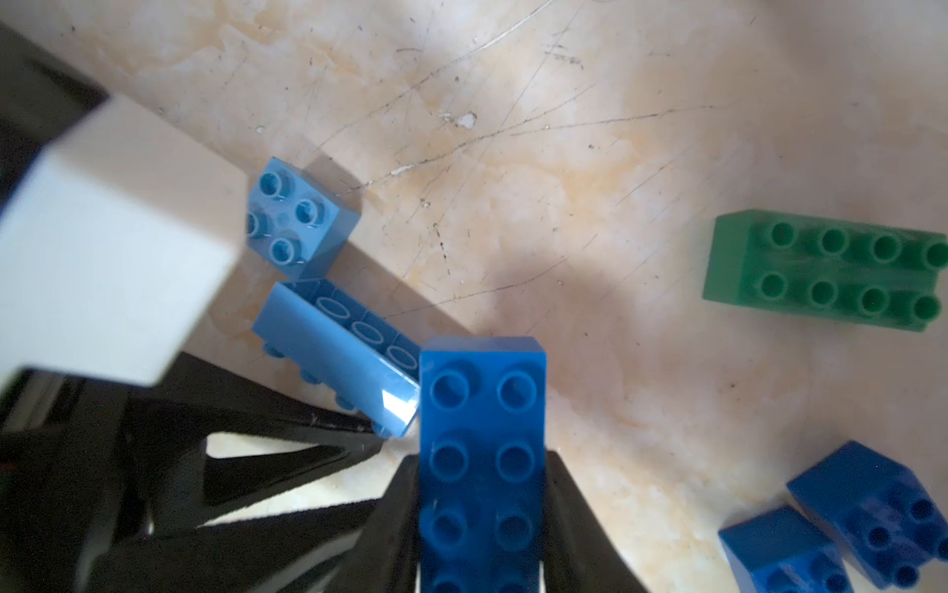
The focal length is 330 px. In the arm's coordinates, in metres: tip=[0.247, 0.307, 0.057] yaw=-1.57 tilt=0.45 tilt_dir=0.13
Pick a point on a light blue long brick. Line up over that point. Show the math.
Light blue long brick: at (334, 344)
Spot straight below the gripper: (478, 482)
Gap right in the image ≈ -0.050 m
Gap up in the image ≈ 0.033 m
Image right, in the arm's axes = (cos(yaw), sin(yaw)) = (cos(-1.57), sin(-1.57)) = (0.001, -1.000)
Image up, in the arm's axes = (-sin(yaw), cos(yaw)) = (1.000, 0.001)
Move = gap right * image right + gap up * image up = -0.050 * (0.001, -1.000) + 0.033 * (1.000, 0.001) = (0.033, 0.050) m
Target = tip + move = (0.247, 0.307) + (0.033, 0.050) = (0.280, 0.357) m
Length of the move = sqrt(0.033^2 + 0.050^2) = 0.060 m
Lined up already (within 0.02 m)? 0.060 >= 0.02, so no
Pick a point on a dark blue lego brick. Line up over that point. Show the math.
Dark blue lego brick: at (482, 391)
Spot straight below the gripper: (478, 482)
Gap right in the image ≈ 0.001 m
Gap up in the image ≈ 0.028 m
Image right, in the arm's axes = (cos(yaw), sin(yaw)) = (cos(-1.57), sin(-1.57)) = (0.001, -1.000)
Image up, in the arm's axes = (-sin(yaw), cos(yaw)) = (1.000, 0.001)
Move = gap right * image right + gap up * image up = 0.001 * (0.001, -1.000) + 0.028 * (1.000, 0.001) = (0.028, -0.001) m
Target = tip + move = (0.247, 0.307) + (0.028, -0.001) = (0.275, 0.306) m
Length of the move = sqrt(0.028^2 + (-0.001)^2) = 0.028 m
Lined up already (within 0.02 m)? 0.028 >= 0.02, so no
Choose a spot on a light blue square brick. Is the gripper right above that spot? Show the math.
Light blue square brick: at (297, 220)
Spot straight below the gripper: (478, 482)
Gap right in the image ≈ -0.068 m
Gap up in the image ≈ 0.074 m
Image right, in the arm's axes = (cos(yaw), sin(yaw)) = (cos(-1.57), sin(-1.57)) = (0.001, -1.000)
Image up, in the arm's axes = (-sin(yaw), cos(yaw)) = (1.000, 0.001)
Move = gap right * image right + gap up * image up = -0.068 * (0.001, -1.000) + 0.074 * (1.000, 0.001) = (0.074, 0.068) m
Target = tip + move = (0.247, 0.307) + (0.074, 0.068) = (0.321, 0.375) m
Length of the move = sqrt(0.074^2 + 0.068^2) = 0.100 m
Lined up (within 0.02 m)? 0.100 >= 0.02, so no
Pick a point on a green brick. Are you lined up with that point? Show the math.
Green brick: at (821, 272)
Spot straight below the gripper: (478, 482)
Gap right in the image ≈ 0.116 m
Gap up in the image ≈ 0.058 m
Image right, in the arm's axes = (cos(yaw), sin(yaw)) = (cos(-1.57), sin(-1.57)) = (0.001, -1.000)
Image up, in the arm's axes = (-sin(yaw), cos(yaw)) = (1.000, 0.001)
Move = gap right * image right + gap up * image up = 0.116 * (0.001, -1.000) + 0.058 * (1.000, 0.001) = (0.058, -0.116) m
Target = tip + move = (0.247, 0.307) + (0.058, -0.116) = (0.305, 0.191) m
Length of the move = sqrt(0.058^2 + (-0.116)^2) = 0.130 m
Lined up (within 0.02 m)? 0.130 >= 0.02, so no
